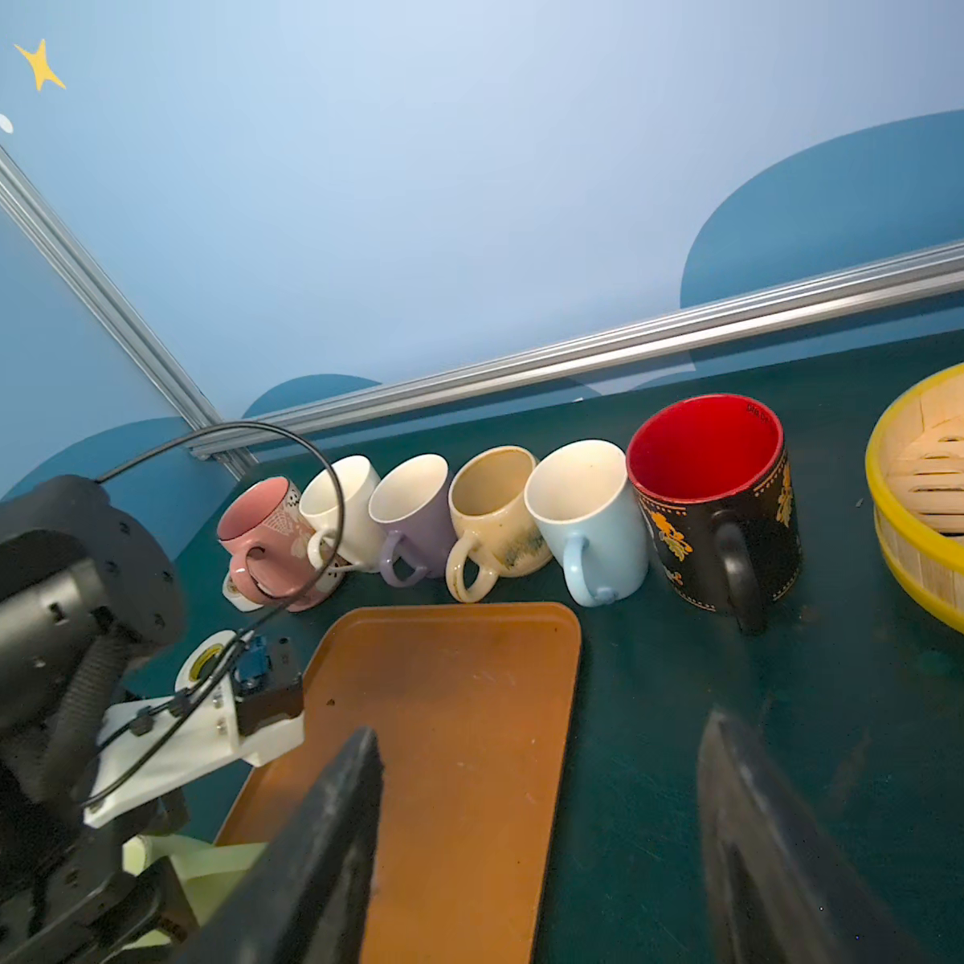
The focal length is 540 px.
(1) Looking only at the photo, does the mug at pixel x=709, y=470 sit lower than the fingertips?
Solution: no
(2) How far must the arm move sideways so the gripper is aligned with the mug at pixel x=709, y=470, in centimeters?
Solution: right 15.3 cm
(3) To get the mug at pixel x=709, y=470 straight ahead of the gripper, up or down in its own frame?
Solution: down
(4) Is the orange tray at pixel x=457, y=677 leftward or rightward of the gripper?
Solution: left
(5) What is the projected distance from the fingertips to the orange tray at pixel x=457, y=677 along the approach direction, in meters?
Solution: 0.255 m
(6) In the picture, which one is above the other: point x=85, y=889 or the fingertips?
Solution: the fingertips
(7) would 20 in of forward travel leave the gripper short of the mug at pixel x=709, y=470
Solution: no
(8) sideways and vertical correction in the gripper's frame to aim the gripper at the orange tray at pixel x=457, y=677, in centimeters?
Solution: left 4.6 cm, down 26.4 cm
